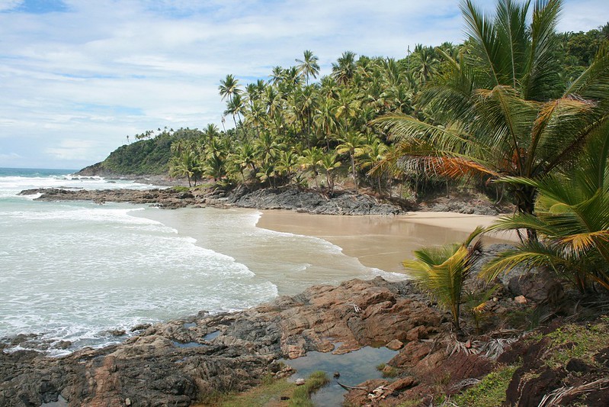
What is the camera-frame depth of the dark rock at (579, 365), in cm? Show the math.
Opposite edges: (566, 364), (590, 367)
Actual span across the view ≈ 25.6 cm
Span in pixels = √((590 − 566)² + (367 − 364)²) = 24 px
Focal length ≈ 450 px
Depth = focal length × actual span ÷ span in pixels = 450 × 25.6 ÷ 24 = 480.0 cm
